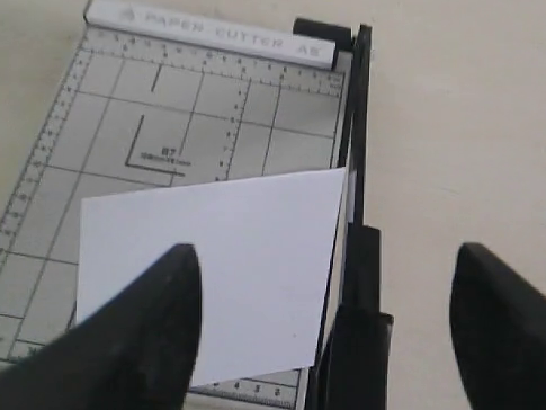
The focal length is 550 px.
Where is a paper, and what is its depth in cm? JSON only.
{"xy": [261, 233], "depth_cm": 31.5}
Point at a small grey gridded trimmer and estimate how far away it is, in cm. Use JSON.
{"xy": [171, 98], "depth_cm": 35.0}
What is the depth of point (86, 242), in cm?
30.1
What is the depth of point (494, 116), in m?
0.420
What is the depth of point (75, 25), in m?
0.415
